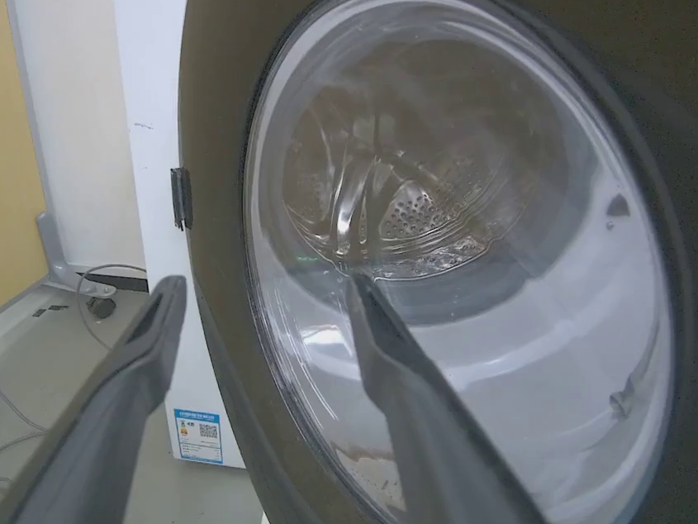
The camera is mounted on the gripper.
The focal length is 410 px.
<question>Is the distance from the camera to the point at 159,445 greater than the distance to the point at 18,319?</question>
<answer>no</answer>
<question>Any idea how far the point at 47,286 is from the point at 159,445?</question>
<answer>Around 0.643 meters, point to point.</answer>
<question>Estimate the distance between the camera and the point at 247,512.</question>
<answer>Around 0.566 meters.</answer>
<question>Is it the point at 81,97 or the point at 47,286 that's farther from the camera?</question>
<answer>I think the point at 47,286.</answer>
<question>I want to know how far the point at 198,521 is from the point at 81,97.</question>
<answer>0.898 meters</answer>
